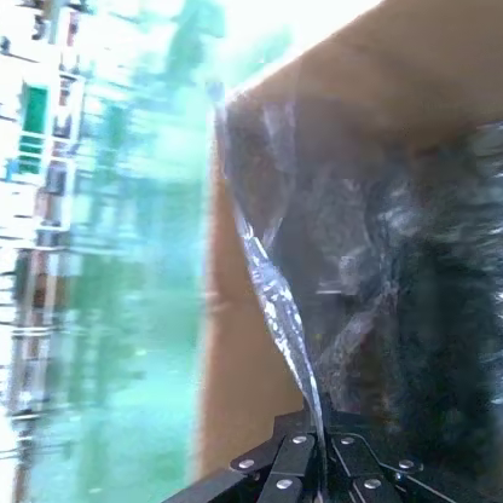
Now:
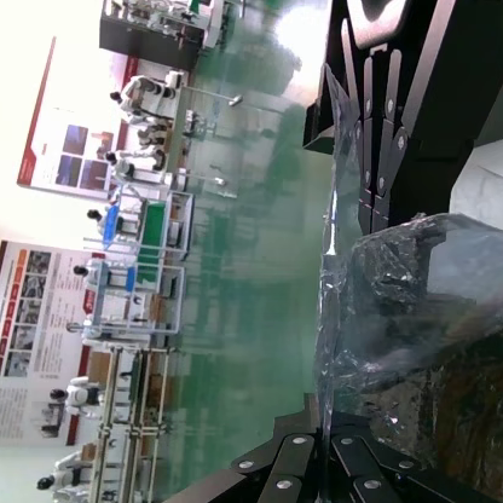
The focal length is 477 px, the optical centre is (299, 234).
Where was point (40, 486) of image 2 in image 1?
out of view
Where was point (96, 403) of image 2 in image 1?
out of view
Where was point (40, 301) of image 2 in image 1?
out of view
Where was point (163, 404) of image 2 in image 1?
[52, 304]
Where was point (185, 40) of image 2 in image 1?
out of view
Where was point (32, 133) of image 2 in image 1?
out of view
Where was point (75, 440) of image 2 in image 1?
out of view
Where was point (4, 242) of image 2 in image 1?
out of view
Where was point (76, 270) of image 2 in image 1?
out of view
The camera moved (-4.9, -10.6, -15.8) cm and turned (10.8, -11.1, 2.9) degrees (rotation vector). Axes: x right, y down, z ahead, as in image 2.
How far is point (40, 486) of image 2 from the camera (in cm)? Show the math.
Same point in image 1: out of view, so can't triangulate
Depth by eye ≈ 611.7 cm
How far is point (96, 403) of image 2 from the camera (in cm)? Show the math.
Same point in image 1: out of view, so can't triangulate
Depth by eye ≈ 657.4 cm
